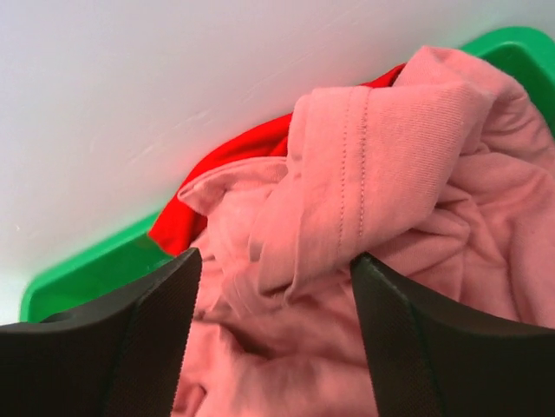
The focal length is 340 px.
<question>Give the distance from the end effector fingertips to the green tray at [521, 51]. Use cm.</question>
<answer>15.4 centimetres.</answer>
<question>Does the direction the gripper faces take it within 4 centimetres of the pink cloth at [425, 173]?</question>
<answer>Nope.</answer>
